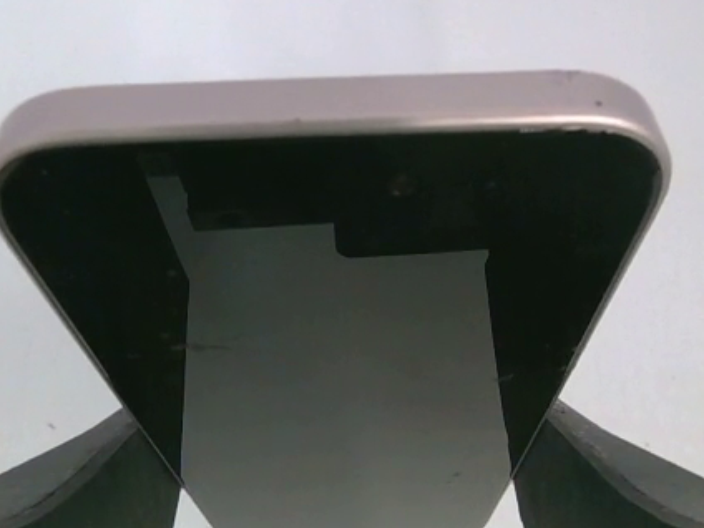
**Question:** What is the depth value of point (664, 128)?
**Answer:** 32.1 cm.

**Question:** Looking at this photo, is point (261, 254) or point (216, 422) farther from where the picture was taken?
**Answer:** Point (216, 422).

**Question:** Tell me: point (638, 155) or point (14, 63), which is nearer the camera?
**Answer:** Point (638, 155).

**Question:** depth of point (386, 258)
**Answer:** 7.3 cm.

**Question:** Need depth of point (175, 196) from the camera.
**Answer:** 6.5 cm.

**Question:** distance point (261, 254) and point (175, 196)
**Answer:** 1.2 cm.

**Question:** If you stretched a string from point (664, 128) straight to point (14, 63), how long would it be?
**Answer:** 32.4 cm.

